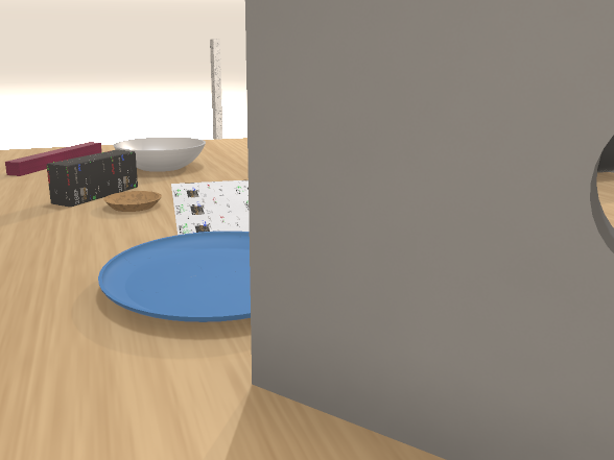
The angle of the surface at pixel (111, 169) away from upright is 0 degrees.
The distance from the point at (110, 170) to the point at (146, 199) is 6 cm.
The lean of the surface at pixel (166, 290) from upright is 90 degrees.
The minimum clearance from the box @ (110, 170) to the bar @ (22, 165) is 14 cm.
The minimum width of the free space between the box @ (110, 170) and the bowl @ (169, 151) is 5 cm.
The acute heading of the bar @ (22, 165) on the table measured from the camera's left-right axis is 76 degrees.
